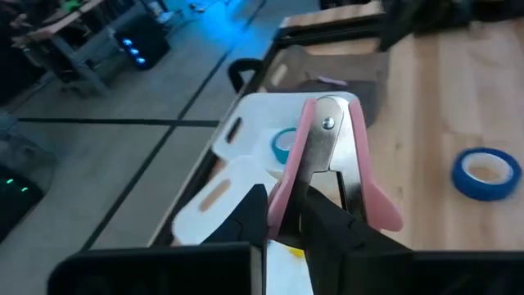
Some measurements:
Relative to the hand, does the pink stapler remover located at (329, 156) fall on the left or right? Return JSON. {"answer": "right"}
